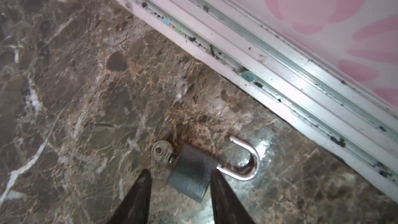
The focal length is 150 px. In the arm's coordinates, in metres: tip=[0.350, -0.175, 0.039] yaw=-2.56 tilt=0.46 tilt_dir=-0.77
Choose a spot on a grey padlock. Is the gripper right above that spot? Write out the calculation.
Grey padlock: pixel (190, 172)
Where the gripper would land: (180, 164)
Offset right in the picture: about 0.007 m
Offset up in the picture: about -0.006 m
Picture right, in the arm's axes = (cos(yaw), sin(yaw)) = (cos(-2.56), sin(-2.56)) = (-0.836, -0.549)
Picture up, in the arm's axes = (-sin(yaw), cos(yaw)) = (0.549, -0.836)
Move = offset right * picture right + offset up * picture up = 0.007 * (-0.836, -0.549) + (-0.006) * (0.549, -0.836) = (-0.009, 0.001) m
Goal = tip + move = (0.350, -0.175) + (-0.009, 0.001) = (0.341, -0.174) m
Distance to move = sqrt((-0.009)^2 + 0.001^2) = 0.009 m
Lined up (within 0.02 m)? 0.009 < 0.02, so yes
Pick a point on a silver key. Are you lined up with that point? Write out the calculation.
Silver key: pixel (162, 154)
Where the gripper would land: (180, 164)
Offset right in the picture: about -0.016 m
Offset up in the picture: about 0.002 m
Picture right, in the arm's axes = (cos(yaw), sin(yaw)) = (cos(-2.56), sin(-2.56)) = (-0.836, -0.549)
Picture up, in the arm's axes = (-sin(yaw), cos(yaw)) = (0.549, -0.836)
Move = offset right * picture right + offset up * picture up = -0.016 * (-0.836, -0.549) + 0.002 * (0.549, -0.836) = (0.014, 0.007) m
Goal = tip + move = (0.350, -0.175) + (0.014, 0.007) = (0.364, -0.168) m
Distance to move = sqrt(0.014^2 + 0.007^2) = 0.016 m
Lined up (within 0.02 m)? 0.016 < 0.02, so yes
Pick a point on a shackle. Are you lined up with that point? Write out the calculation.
Shackle: pixel (245, 160)
Where the gripper would land: (180, 164)
Offset right in the picture: about 0.049 m
Offset up in the picture: about -0.001 m
Picture right, in the arm's axes = (cos(yaw), sin(yaw)) = (cos(-2.56), sin(-2.56)) = (-0.836, -0.549)
Picture up, in the arm's axes = (-sin(yaw), cos(yaw)) = (0.549, -0.836)
Move = offset right * picture right + offset up * picture up = 0.049 * (-0.836, -0.549) + (-0.001) * (0.549, -0.836) = (-0.042, -0.026) m
Goal = tip + move = (0.350, -0.175) + (-0.042, -0.026) = (0.308, -0.201) m
Distance to move = sqrt((-0.042)^2 + (-0.026)^2) = 0.049 m
Lined up (within 0.02 m)? 0.049 >= 0.02, so no
